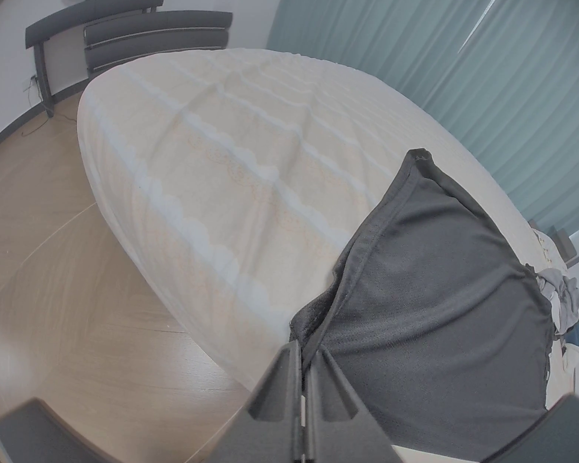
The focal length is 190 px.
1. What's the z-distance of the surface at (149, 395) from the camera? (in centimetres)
30.7 centimetres
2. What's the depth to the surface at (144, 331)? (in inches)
15.1 inches
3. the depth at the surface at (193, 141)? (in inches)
6.3 inches
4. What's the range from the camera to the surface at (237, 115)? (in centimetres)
20.1 centimetres
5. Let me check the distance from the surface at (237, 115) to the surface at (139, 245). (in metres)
0.168 metres
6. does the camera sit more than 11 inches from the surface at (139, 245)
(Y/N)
N
